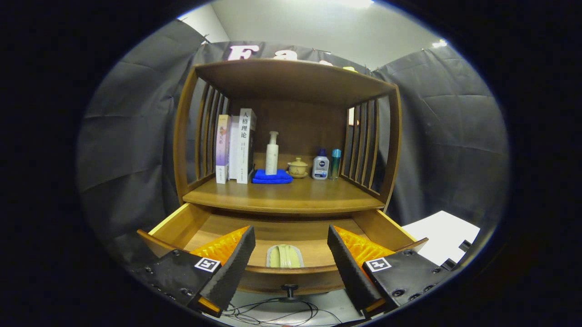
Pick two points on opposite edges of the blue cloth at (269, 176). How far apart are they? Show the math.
Real span ≈ 12.5 cm
Edge pixels: (253, 176), (291, 176)
Apparent span = 291 - 253 = 38 px
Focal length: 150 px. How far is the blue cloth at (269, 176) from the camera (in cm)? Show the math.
Depth = focal length · real span / apparent span = 150 · 12.5 / 38 = 49.3 cm
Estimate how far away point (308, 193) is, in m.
0.426
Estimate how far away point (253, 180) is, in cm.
47.1
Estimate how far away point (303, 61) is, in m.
0.254
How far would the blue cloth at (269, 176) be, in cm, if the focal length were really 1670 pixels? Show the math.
Depth = focal length · real span / apparent span = 1670 · 12.5 / 38 = 549.3 cm
